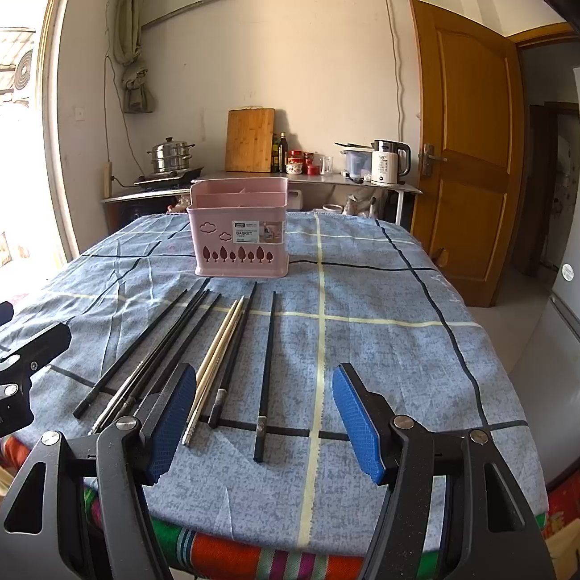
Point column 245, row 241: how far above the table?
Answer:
Approximately 0.052 m
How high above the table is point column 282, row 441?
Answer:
Approximately 0.000 m
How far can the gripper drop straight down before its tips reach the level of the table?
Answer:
Approximately 0.092 m
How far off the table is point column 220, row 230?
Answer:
Approximately 0.070 m
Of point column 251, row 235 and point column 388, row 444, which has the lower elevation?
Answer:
Point column 251, row 235
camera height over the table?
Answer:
Approximately 0.192 m
